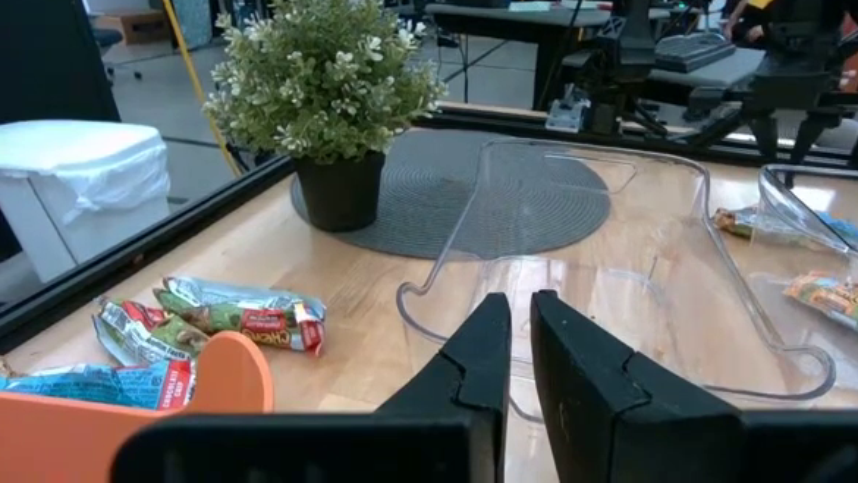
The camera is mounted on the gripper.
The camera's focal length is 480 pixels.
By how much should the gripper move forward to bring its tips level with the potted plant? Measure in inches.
Approx. 11.0 inches
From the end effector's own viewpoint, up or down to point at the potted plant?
Up
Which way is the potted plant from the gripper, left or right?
Left
